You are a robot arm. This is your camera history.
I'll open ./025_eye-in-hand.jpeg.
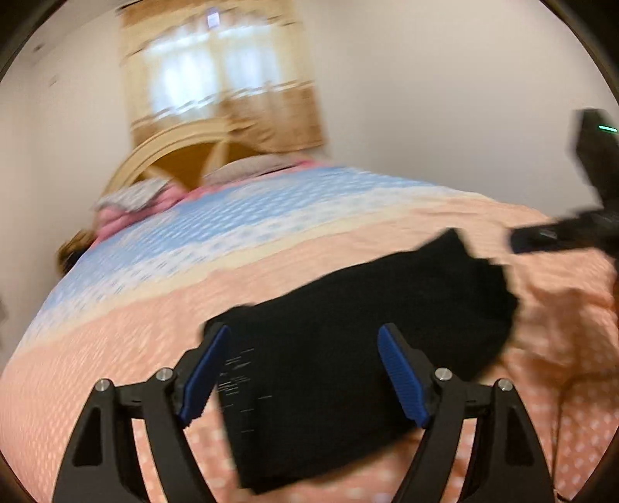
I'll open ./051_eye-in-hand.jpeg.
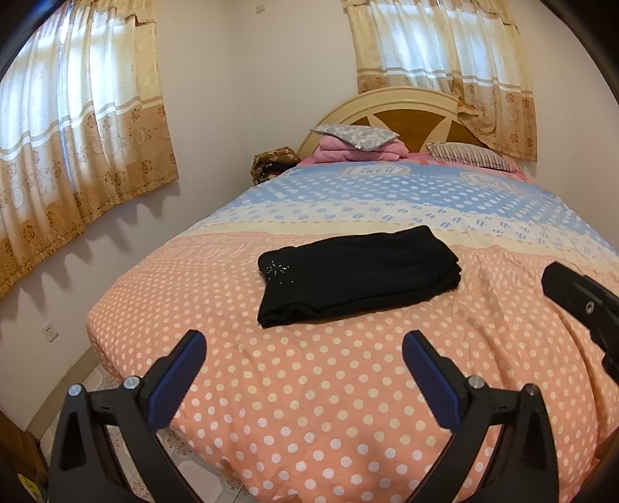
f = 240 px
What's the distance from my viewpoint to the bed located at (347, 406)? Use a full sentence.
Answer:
The camera's distance to the bed located at (347, 406) comes out to 0.19 m.
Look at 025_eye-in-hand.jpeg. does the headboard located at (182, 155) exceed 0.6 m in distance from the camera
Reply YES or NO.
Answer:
YES
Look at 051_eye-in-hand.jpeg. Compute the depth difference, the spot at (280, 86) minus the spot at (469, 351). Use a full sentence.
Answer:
Along the depth axis, the spot at (280, 86) lies beyond the spot at (469, 351) by 1.39 m.
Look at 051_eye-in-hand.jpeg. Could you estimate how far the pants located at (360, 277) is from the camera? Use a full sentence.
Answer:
The picture puts the pants located at (360, 277) at a depth of 0.31 m.
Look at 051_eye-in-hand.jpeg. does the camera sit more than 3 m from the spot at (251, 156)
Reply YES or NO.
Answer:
NO
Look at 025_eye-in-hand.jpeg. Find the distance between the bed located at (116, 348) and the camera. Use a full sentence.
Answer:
From the lens, the bed located at (116, 348) is about 0.27 m away.
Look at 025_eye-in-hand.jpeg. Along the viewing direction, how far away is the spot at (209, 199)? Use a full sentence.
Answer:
Relative to the camera, the spot at (209, 199) sits at a depth of 1.08 m.
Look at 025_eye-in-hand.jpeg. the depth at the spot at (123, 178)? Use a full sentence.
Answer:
The spot at (123, 178) has a depth from the camera of 1.33 m.
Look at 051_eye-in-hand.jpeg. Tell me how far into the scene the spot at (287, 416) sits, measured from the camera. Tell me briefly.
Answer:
The depth of the spot at (287, 416) is 0.19 m.
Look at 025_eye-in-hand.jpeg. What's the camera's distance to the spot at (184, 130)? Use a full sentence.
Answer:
The spot at (184, 130) appears at a camera distance of 1.40 m.
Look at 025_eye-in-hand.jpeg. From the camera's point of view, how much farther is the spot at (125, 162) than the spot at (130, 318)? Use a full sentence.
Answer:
Along the optical axis, the spot at (125, 162) is offset behind the spot at (130, 318) by 0.96 m.
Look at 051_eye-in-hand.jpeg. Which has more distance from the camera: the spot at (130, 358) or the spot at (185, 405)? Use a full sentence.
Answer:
Between the spot at (185, 405) and the spot at (130, 358), the greater distance from the camera belongs to the spot at (130, 358).
